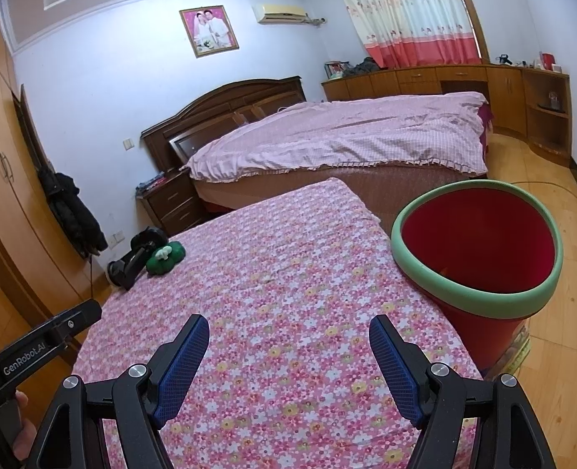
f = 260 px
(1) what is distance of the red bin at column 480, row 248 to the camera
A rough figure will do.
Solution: approximately 0.36 m
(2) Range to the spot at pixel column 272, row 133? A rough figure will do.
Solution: approximately 1.92 m
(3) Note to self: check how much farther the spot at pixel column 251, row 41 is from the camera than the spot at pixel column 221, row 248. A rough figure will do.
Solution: approximately 1.93 m
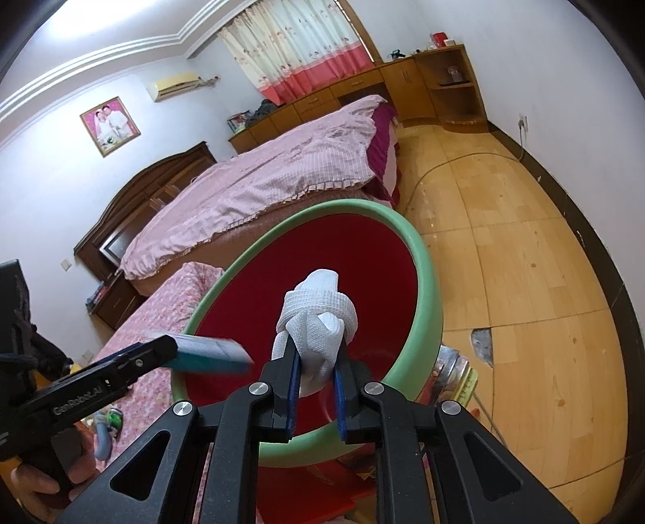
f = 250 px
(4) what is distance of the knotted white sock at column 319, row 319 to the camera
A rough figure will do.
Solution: approximately 0.11 m
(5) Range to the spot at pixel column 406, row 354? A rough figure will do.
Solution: approximately 0.12 m
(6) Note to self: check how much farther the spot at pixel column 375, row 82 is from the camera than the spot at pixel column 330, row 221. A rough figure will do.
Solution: approximately 1.80 m
